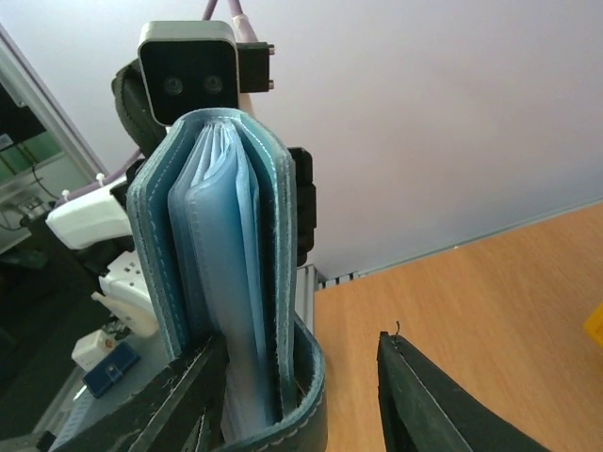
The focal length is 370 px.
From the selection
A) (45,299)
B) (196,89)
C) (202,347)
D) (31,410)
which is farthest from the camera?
(45,299)

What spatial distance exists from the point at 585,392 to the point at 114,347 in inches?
33.04

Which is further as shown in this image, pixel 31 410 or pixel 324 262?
pixel 31 410

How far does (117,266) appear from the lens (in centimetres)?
48.4

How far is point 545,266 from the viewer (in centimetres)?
54.8

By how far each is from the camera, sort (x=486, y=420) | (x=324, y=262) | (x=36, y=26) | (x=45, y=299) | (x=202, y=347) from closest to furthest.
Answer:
(x=486, y=420)
(x=202, y=347)
(x=36, y=26)
(x=324, y=262)
(x=45, y=299)

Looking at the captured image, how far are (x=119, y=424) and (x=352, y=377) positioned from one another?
1.720 feet

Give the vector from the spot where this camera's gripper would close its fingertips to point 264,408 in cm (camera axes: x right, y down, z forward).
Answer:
(-1.0, 1.4, 0.1)

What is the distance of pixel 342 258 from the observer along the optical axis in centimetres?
77.9

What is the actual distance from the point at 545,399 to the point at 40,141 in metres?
1.003

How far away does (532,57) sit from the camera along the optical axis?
57.1 cm

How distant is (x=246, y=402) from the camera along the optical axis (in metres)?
0.096

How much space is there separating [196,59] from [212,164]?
100 mm

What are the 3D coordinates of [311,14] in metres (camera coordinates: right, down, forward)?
(0.019, -0.314, 0.553)

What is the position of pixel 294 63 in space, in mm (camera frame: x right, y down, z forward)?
(-7, -255, 589)

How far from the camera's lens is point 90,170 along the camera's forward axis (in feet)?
2.241

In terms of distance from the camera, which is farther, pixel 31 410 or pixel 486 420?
pixel 31 410

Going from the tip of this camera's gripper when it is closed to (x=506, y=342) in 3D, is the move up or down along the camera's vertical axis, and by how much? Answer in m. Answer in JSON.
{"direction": "down", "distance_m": 0.121}

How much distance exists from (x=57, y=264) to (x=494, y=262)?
0.637m

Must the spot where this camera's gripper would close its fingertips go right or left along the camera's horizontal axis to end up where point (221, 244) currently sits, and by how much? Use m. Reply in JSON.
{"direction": "left", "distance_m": 0.017}

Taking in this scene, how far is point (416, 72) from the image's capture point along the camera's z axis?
0.588 m

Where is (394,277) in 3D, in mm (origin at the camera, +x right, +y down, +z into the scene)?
(172, 98, 668)

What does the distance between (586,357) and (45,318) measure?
398.0 cm

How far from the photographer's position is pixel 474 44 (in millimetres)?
565

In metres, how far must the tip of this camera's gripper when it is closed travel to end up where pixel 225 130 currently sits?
0.062

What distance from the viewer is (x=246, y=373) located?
9.3cm

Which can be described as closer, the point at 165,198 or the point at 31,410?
the point at 165,198
